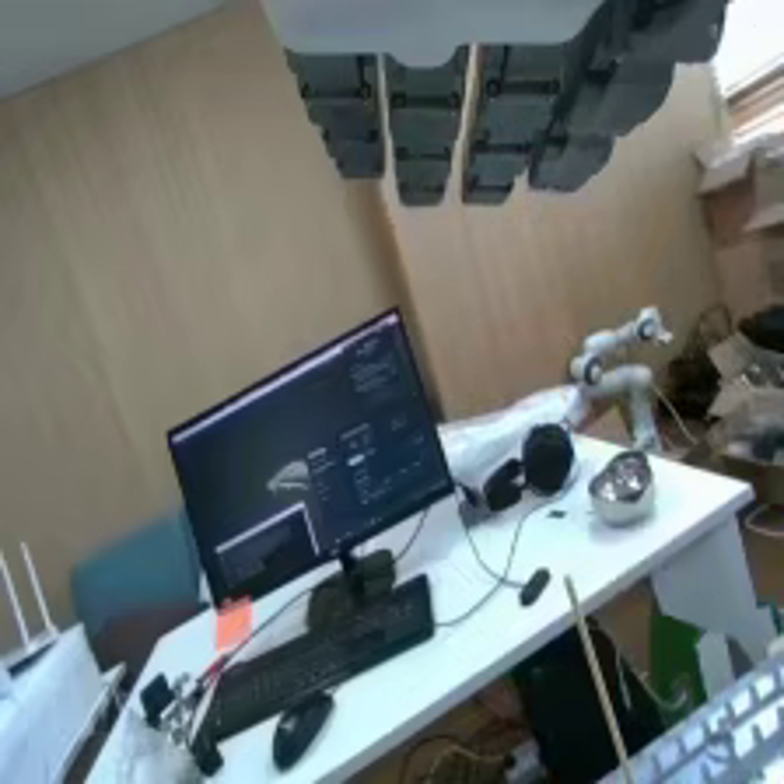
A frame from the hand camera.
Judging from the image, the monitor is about 53 cm long.
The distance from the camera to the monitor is 101 cm.
